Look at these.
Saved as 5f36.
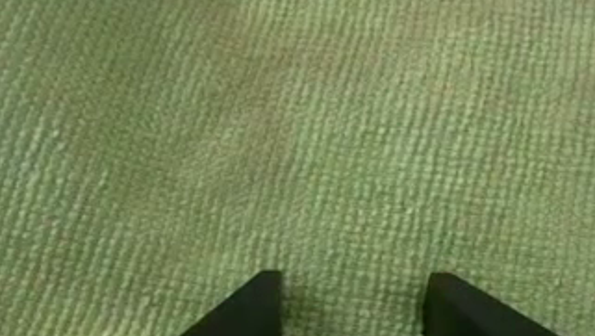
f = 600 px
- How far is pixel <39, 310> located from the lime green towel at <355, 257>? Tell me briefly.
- About 57mm, straight-line.
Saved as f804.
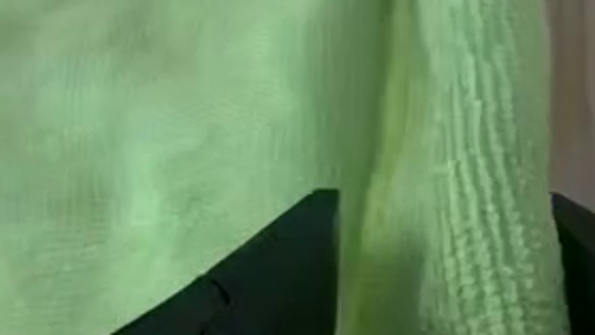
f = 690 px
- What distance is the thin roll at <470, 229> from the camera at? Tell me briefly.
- That's 96mm.
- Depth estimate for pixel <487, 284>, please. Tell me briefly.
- I'd say 92mm.
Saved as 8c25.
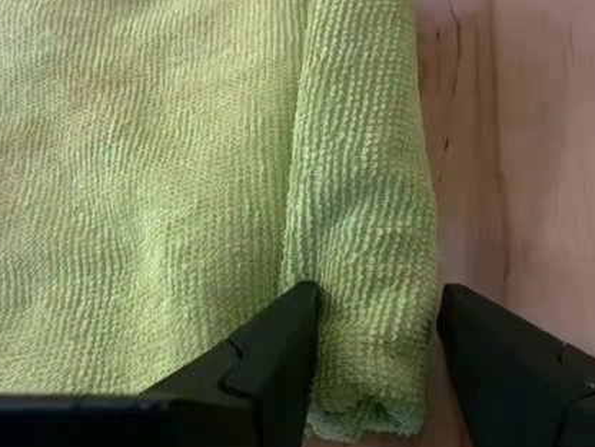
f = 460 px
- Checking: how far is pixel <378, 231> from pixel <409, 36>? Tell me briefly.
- Best guess: 48mm.
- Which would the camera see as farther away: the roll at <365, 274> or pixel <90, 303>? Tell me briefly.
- My answer is pixel <90, 303>.
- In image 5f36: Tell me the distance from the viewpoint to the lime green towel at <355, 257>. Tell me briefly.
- Estimated at 108mm.
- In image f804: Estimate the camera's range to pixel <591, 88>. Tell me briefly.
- 133mm, roughly.
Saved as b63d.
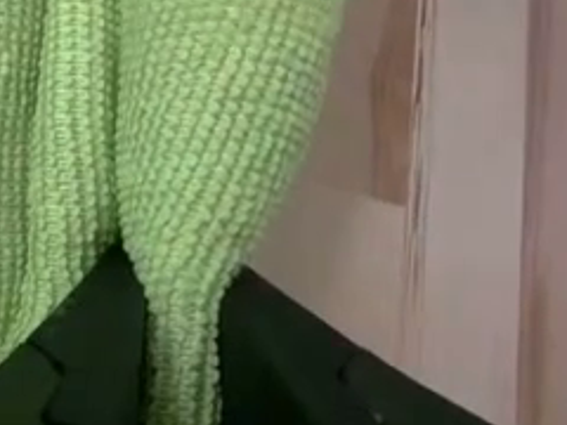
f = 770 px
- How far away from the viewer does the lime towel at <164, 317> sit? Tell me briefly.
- Looks like 87mm.
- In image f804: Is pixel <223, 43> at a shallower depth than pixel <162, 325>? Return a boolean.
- false
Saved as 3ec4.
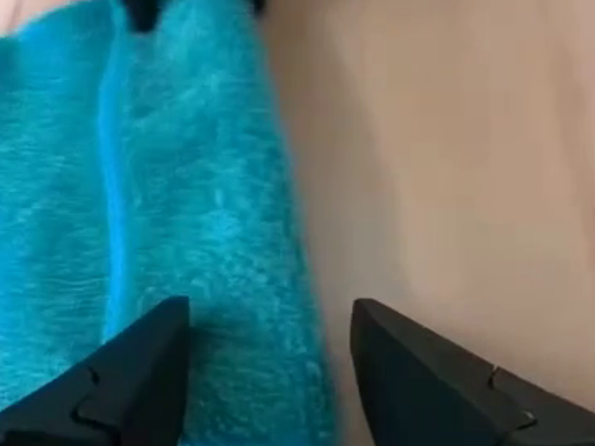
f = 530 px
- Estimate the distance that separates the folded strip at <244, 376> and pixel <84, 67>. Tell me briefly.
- They're about 110mm apart.
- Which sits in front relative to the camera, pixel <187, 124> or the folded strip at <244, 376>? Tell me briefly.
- The folded strip at <244, 376> is closest.
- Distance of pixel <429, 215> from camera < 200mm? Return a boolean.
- true
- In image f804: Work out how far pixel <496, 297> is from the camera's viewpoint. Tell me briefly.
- I'd say 90mm.
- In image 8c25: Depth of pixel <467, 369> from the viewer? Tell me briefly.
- Estimated at 87mm.
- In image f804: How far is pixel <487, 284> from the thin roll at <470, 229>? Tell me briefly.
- Roughly 8mm in a straight line.
